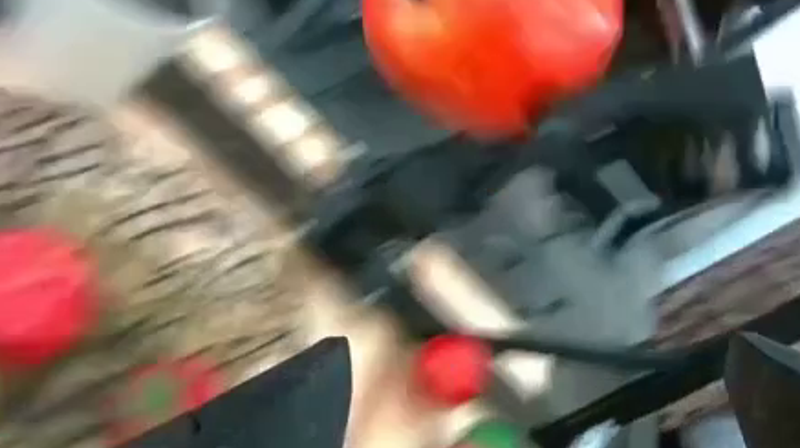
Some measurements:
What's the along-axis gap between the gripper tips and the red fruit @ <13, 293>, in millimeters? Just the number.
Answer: 208
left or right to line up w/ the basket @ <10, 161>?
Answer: left
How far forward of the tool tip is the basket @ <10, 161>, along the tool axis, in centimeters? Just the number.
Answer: 28.3
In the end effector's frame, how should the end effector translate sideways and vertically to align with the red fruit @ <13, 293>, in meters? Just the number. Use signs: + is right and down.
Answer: -0.278, 0.076
